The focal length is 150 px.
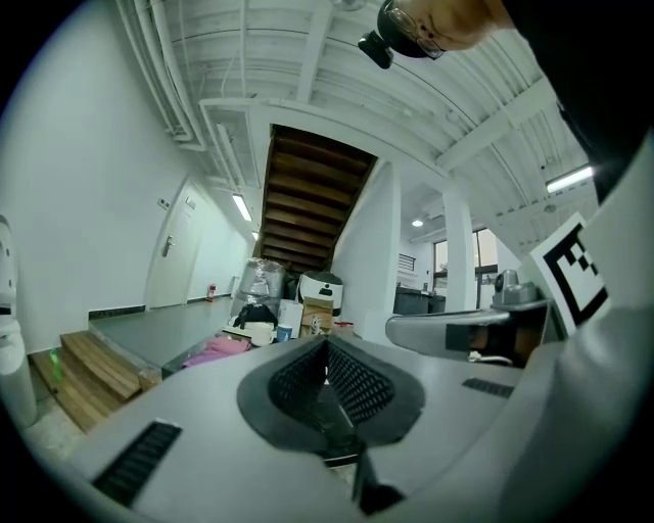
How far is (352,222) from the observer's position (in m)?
2.476

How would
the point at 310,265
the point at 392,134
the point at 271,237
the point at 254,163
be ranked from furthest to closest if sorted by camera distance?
the point at 310,265
the point at 271,237
the point at 254,163
the point at 392,134

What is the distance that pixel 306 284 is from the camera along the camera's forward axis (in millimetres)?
1832

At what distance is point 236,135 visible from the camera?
153.6 centimetres

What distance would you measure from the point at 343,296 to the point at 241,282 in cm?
133.8

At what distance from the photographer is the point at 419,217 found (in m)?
6.022

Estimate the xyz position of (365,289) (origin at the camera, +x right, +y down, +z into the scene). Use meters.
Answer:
(0.417, 0.301, 1.590)

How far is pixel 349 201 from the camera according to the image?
2.062m

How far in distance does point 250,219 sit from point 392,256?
347.9cm

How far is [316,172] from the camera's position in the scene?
174.3 centimetres

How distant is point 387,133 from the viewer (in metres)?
1.244

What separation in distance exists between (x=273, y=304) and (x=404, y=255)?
610.4 centimetres

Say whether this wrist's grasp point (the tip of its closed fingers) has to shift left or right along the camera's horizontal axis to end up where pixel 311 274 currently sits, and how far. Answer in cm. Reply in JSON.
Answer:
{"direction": "left", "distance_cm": 18.9}

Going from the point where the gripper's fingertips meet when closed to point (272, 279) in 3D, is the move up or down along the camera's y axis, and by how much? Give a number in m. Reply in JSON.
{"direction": "down", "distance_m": 0.161}

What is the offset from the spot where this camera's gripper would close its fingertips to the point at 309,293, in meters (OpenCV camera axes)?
(-0.204, 0.326, 1.661)

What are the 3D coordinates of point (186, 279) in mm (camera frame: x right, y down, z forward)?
(-2606, 340, 2299)

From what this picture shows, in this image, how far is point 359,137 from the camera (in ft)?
4.182

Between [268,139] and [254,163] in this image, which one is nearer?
[268,139]

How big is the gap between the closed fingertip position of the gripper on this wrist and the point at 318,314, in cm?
149.7

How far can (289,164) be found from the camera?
168.0 cm

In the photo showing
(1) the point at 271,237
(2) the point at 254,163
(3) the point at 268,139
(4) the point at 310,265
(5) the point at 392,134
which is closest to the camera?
(5) the point at 392,134

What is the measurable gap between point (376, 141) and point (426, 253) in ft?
22.271

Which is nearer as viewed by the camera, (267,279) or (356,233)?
(267,279)

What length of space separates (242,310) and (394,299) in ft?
4.844

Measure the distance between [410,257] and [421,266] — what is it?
2.360 feet

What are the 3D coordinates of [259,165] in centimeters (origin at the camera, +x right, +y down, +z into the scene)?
(-93.9, -134.3, 187.0)

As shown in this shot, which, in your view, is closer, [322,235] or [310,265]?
[322,235]
